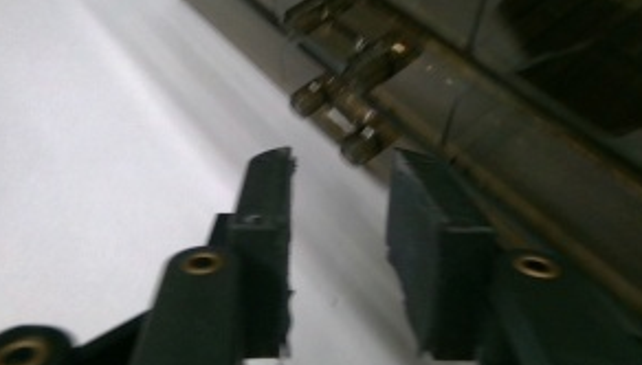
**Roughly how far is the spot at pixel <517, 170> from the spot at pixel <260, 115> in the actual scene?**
0.113m

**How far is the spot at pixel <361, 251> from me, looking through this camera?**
0.153m

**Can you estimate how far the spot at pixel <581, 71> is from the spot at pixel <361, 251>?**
0.088m

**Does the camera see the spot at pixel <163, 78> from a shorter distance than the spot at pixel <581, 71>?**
no

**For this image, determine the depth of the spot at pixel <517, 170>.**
0.087m

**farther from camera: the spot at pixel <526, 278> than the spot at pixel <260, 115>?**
no

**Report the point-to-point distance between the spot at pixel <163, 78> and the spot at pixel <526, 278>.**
0.167m

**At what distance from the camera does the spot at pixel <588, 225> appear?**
0.082m

